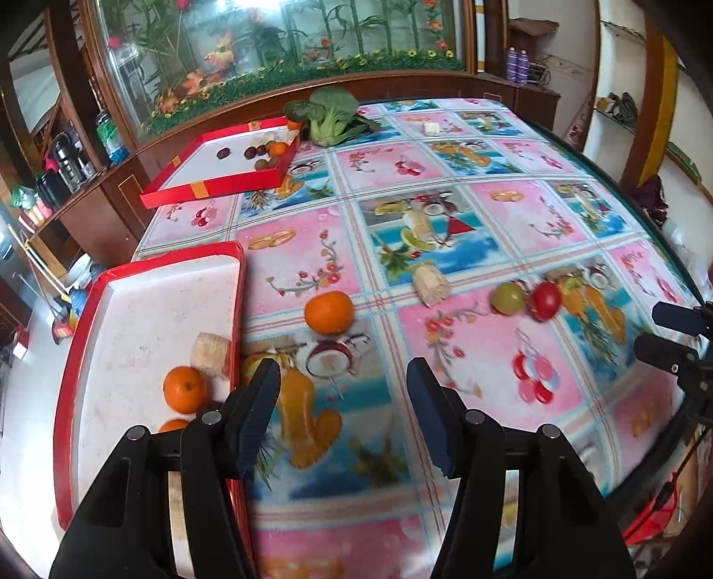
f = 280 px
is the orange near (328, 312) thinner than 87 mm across Yep.
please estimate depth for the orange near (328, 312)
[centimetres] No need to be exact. It's roughly 19 cm from the lens.
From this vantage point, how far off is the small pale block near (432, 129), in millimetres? The depth is 396 mm.
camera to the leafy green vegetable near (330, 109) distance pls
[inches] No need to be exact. About 15 in.
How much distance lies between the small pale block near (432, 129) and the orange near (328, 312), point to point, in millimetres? approx 395 mm
